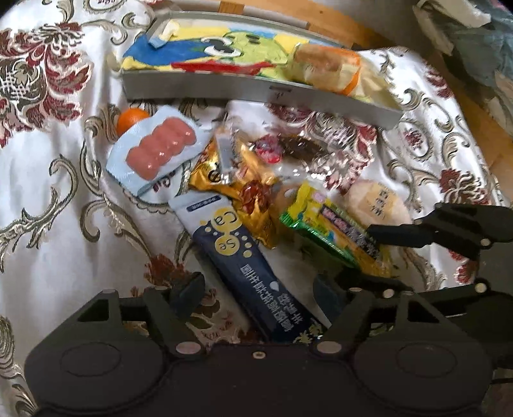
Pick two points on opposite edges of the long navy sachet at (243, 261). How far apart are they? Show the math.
True span ≈ 3.2 cm
Edges: (220, 279), (260, 250)
Span in the image = sqrt((260 - 220)^2 + (279 - 250)^2) = 49 px
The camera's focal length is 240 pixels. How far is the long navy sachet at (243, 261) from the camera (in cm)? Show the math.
Depth = focal length * true span / span in the image = 240 * 3.2 / 49 = 15.7 cm
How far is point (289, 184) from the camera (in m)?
0.206
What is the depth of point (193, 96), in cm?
22.2
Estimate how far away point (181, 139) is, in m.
0.185
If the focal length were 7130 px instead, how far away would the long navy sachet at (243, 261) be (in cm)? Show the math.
Depth = focal length * true span / span in the image = 7130 * 3.2 / 49 = 465.6 cm
